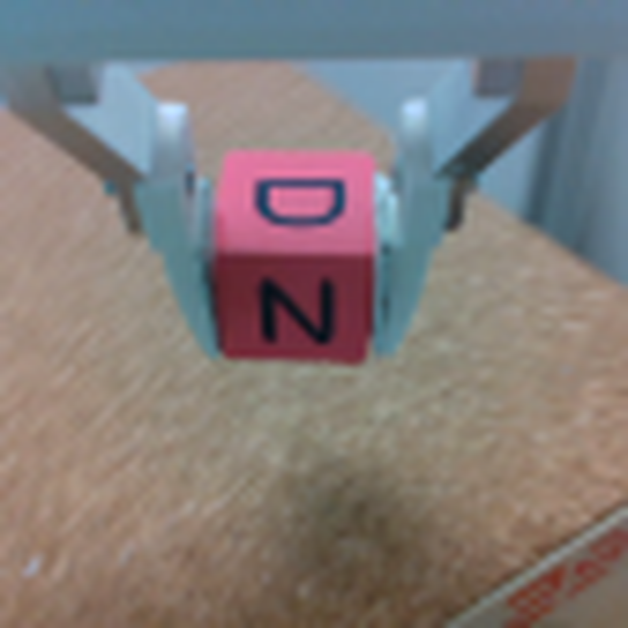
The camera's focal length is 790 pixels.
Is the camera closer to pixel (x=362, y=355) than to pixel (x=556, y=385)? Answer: Yes
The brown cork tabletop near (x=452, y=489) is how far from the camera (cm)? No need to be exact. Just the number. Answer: 24
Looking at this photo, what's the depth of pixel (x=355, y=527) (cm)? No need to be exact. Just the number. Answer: 23
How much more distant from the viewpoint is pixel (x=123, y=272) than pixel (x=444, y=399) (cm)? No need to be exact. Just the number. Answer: 7
